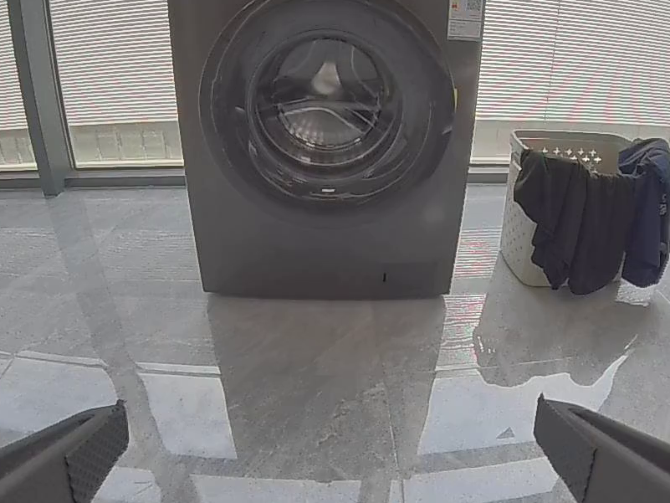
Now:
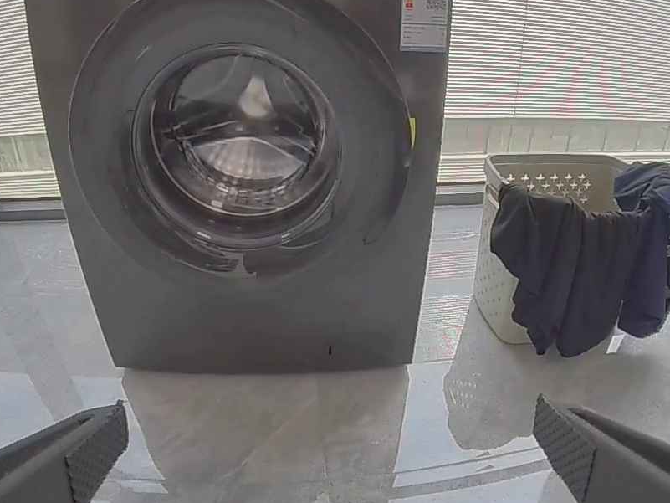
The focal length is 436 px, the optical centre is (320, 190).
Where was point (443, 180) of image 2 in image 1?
[475, 160]
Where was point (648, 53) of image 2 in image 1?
[662, 50]
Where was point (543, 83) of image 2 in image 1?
[565, 75]
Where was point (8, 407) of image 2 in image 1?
[110, 325]
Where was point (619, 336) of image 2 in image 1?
[623, 285]
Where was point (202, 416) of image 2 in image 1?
[279, 329]
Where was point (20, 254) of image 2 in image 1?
[94, 217]
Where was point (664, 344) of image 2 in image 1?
[663, 295]
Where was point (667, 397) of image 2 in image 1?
[662, 334]
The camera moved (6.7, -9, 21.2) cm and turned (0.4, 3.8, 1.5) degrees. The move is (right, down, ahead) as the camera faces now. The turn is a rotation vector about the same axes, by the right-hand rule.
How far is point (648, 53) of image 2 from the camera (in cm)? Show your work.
Same point in image 1: (662, 50)
Lens distortion: too large to triangulate
Depth ≈ 141.5 cm
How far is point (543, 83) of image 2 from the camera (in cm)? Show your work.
Same point in image 1: (565, 75)
Lens distortion: too large to triangulate
Depth ≈ 143.6 cm
